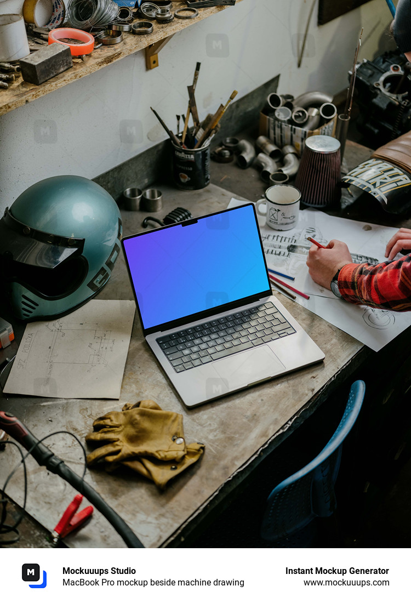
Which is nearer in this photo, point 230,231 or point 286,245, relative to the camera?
point 230,231

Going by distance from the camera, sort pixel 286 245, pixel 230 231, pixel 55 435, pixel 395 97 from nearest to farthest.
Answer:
pixel 55 435, pixel 230 231, pixel 286 245, pixel 395 97

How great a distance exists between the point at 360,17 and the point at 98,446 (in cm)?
216

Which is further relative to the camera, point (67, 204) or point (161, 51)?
point (161, 51)

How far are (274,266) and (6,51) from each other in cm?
77

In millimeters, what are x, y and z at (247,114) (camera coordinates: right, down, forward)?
(158, -695, 1898)

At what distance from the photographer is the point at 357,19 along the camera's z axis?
2223 millimetres

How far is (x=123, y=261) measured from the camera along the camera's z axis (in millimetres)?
1397

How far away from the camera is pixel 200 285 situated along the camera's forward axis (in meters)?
1.17

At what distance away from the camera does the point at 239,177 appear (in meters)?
1.68

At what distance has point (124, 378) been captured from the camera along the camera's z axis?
1.09 meters

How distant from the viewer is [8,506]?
2.94ft

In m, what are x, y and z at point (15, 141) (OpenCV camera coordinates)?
(-0.47, -0.40, 1.27)

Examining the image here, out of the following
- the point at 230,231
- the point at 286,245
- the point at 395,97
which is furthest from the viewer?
the point at 395,97

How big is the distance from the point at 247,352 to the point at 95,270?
1.34ft

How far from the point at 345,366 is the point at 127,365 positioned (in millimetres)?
474

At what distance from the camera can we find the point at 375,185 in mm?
1432

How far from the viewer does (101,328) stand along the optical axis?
1187mm

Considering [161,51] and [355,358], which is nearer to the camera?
[355,358]

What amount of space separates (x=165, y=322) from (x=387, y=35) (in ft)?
6.58

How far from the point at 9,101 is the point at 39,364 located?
0.53 m

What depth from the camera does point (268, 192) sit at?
1.45 metres

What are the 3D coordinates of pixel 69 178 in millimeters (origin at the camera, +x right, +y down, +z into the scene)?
(-319, -288, 1200)
